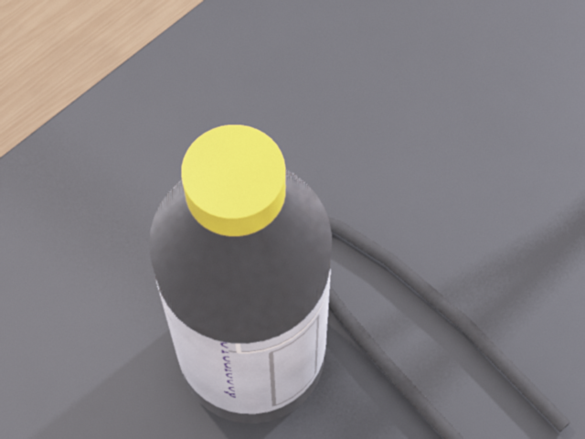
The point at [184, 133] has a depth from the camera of 57.1 centimetres.
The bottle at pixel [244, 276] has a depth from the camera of 39.5 centimetres.
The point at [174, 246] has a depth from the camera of 40.3 centimetres.
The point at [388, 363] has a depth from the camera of 51.9 centimetres.
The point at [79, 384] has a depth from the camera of 52.5 centimetres.
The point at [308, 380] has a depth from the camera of 49.9 centimetres.
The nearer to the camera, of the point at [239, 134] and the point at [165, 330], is the point at [239, 134].
